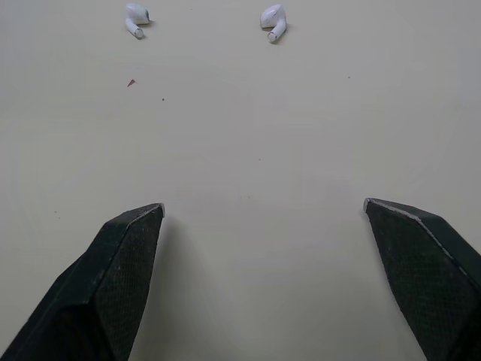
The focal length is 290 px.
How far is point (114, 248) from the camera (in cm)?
6.6
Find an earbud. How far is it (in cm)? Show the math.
Position in the image: (136, 13)
Edges: (125, 21), (149, 21)
Size in pixels = 149 - 125 = 24 px
Actual size: about 1.5 cm
Distance = focal length * actual size / size in pixels = 290 * 1.5 / 24 = 18.1 cm
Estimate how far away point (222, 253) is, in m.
0.101
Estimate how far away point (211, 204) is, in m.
0.111
